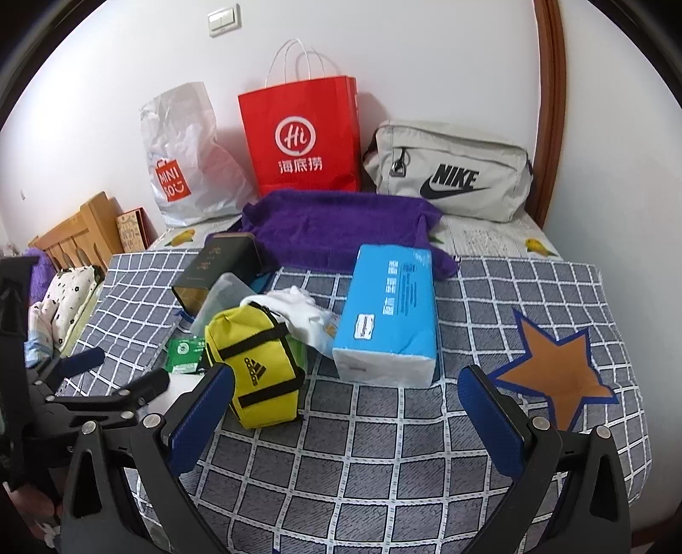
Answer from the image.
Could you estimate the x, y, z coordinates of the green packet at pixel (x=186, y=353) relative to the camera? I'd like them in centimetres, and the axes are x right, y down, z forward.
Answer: -19.3, 7.6, 26.7
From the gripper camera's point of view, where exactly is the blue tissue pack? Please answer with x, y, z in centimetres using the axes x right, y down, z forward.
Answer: 3.1, 4.4, 21.0
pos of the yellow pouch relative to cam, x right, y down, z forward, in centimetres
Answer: -8.8, 4.2, 21.3
